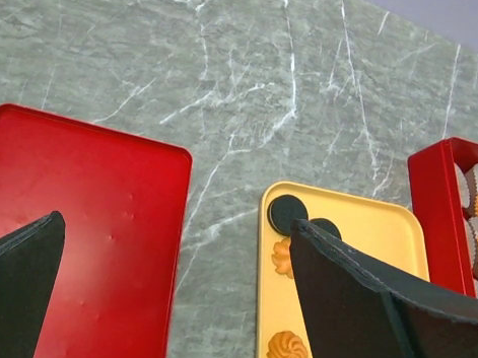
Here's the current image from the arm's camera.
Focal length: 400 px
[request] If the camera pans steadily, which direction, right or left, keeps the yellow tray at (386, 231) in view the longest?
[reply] Right
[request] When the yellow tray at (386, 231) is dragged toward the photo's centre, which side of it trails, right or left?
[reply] Right
